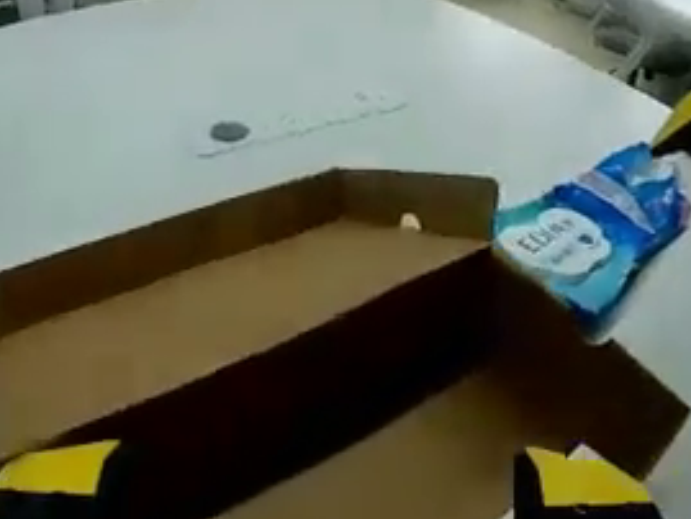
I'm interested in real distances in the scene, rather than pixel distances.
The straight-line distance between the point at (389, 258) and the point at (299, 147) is 25.6 centimetres.
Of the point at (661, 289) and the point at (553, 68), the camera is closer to the point at (661, 289).
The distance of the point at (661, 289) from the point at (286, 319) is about 35.4 centimetres.
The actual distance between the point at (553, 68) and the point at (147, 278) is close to 75.0 centimetres.
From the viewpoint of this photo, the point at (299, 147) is 53.6 centimetres away.
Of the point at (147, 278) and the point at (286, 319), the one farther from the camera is the point at (147, 278).
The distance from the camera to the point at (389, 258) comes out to 31.8 centimetres.
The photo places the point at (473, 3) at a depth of 372.8 centimetres.
